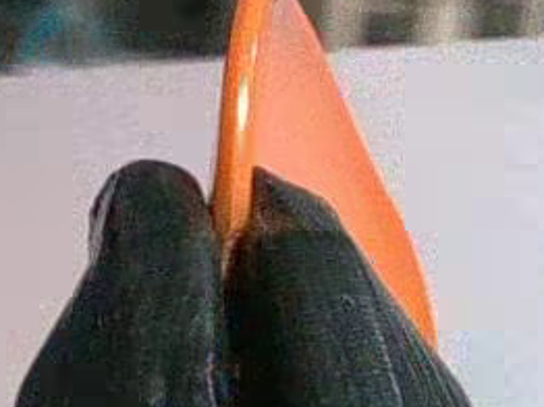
**depth check: the spot at pixel (283, 187) vs the spot at pixel (314, 354), which is farther**
the spot at pixel (283, 187)

**depth check: the spot at pixel (202, 349) vs the spot at pixel (366, 198), which is farther**
the spot at pixel (366, 198)

**Measure the straight-line distance from the spot at pixel (202, 349) to the spot at pixel (283, 187).**
about 0.027 m

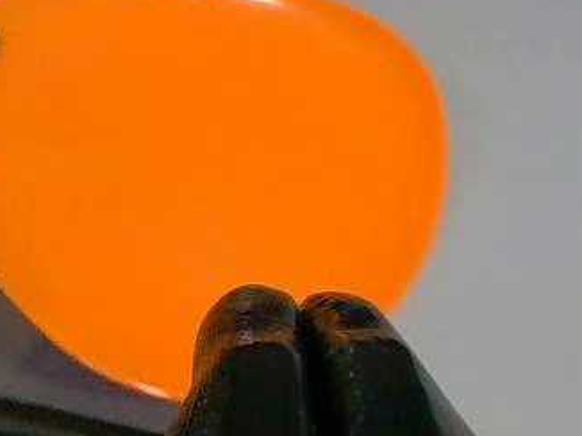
**depth check: the spot at pixel (561, 265) vs the spot at pixel (199, 72), which is farther**
the spot at pixel (199, 72)

**depth check: the spot at pixel (552, 358) vs the spot at pixel (295, 222), which is farther**
the spot at pixel (295, 222)

**Measure the straight-line distance from the spot at pixel (295, 222) to the spot at pixel (199, 72).**
about 0.091 m

